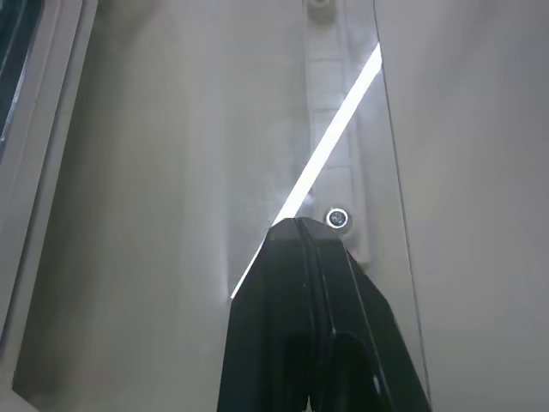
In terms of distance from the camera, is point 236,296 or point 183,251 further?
point 183,251

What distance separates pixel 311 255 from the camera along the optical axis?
2.78 inches

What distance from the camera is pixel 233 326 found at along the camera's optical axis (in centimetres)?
6.5

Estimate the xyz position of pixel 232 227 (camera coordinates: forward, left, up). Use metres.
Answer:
(0.119, 0.015, -0.007)

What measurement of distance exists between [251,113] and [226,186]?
1.27 inches

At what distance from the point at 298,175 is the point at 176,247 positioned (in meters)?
0.05

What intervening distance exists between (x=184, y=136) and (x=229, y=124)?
19mm

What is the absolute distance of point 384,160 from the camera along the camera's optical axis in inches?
4.50

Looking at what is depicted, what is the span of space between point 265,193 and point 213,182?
2.1cm

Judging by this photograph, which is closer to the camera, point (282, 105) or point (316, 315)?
point (316, 315)

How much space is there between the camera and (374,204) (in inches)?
4.28

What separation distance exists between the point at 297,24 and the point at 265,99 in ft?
0.13

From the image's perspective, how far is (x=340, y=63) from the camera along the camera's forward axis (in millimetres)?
131

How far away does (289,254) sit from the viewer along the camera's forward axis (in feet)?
0.23

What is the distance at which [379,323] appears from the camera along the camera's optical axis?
6.1 centimetres

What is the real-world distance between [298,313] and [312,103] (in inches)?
3.57

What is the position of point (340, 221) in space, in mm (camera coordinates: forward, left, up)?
(108, -21, -4)

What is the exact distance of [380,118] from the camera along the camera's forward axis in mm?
120

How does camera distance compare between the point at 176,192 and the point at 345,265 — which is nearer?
the point at 345,265

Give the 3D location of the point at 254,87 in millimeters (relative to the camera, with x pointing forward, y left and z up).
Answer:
(139, 8, 49)

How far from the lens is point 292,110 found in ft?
0.43
